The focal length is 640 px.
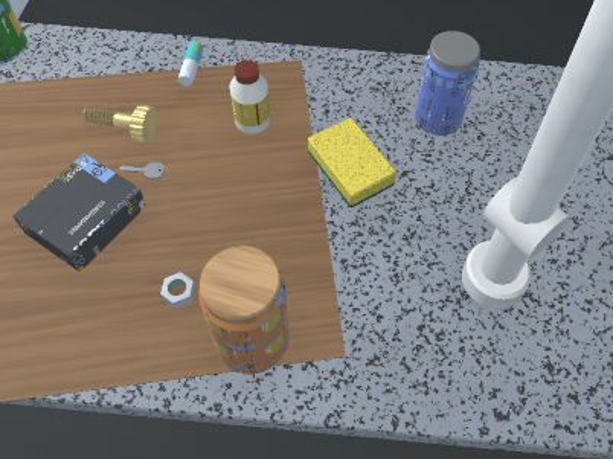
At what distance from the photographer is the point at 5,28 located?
0.872 m

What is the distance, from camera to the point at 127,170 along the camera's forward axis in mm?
816

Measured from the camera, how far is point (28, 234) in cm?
76.5

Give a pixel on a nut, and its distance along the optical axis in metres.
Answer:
[176, 282], 0.732 metres

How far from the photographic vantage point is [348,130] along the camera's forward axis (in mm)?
811

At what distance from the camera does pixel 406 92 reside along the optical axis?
2.899ft

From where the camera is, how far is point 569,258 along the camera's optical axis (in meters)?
0.750

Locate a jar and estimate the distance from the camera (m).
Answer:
[246,308], 0.567 m

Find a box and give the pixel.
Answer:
[81,211]

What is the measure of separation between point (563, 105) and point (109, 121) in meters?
0.582

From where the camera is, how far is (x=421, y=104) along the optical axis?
2.665 feet

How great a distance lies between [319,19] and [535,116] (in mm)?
1300

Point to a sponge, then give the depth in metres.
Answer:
(351, 162), 0.785 metres

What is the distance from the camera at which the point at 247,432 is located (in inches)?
54.51

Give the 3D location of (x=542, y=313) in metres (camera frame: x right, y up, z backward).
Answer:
(0.266, -0.093, -0.717)

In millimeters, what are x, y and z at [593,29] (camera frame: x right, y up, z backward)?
(185, 128, -388)
